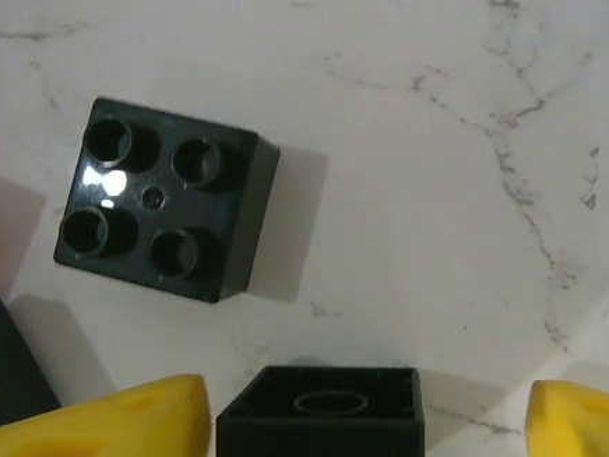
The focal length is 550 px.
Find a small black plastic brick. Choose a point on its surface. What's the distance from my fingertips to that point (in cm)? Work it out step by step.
Where the fingertips would meet: at (369, 406), depth ≈ 9.3 cm
Small black plastic brick: at (168, 196), depth ≈ 9.6 cm
Ahead = object depth - fingertip depth = 9.6 - 9.3 = 0.3 cm
Right of the fingertips ≈ -3.5 cm
Down from the fingertips ≈ -3.6 cm
Distance = √(ahead² + right² + down²) = √(0.3² + (-3.5)² + (-3.6)²) = 5.0 cm
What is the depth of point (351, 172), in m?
0.12
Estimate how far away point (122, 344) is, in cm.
11.6
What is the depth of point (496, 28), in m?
0.12
